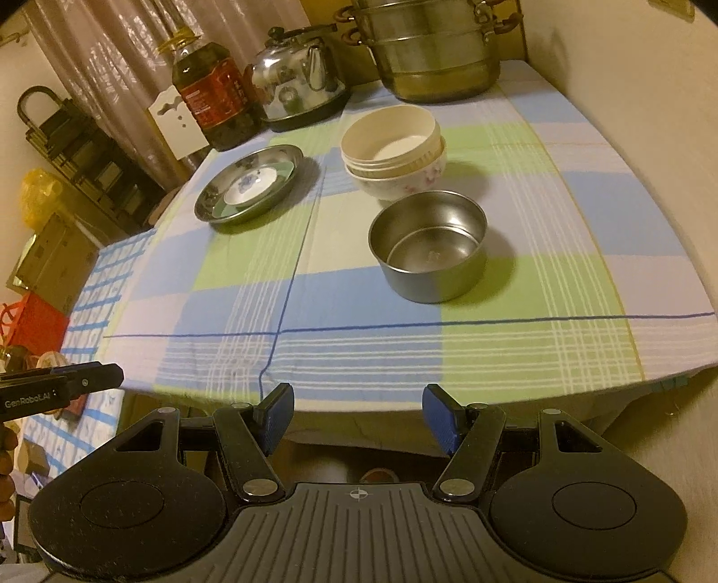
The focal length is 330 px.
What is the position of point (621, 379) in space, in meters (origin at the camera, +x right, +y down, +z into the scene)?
(0.215, 0.058, 0.204)

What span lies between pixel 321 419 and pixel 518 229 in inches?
10.97

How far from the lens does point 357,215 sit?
42.2 cm

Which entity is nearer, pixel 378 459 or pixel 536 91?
pixel 536 91

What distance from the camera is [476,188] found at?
0.379m

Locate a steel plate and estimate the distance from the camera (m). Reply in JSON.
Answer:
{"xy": [211, 202], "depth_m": 0.552}

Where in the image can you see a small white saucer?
(245, 191)

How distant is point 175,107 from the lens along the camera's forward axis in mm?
1310

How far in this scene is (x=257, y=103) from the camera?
66.6cm

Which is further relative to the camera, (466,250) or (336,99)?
(336,99)

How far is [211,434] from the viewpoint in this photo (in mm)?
82

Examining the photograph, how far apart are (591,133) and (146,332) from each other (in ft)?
2.466

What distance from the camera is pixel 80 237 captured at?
4.383ft

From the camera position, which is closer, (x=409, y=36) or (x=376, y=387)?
(x=376, y=387)

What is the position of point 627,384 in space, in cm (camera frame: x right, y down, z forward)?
(21.9, 6.2, 19.9)

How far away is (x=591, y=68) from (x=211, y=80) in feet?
2.510

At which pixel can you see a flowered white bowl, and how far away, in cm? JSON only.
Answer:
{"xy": [404, 180], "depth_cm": 33.7}

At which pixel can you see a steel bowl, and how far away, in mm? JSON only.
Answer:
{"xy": [429, 245], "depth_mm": 348}

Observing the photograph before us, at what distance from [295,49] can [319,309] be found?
57.8 cm

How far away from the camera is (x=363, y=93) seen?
0.684 metres

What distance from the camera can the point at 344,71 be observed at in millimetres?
702
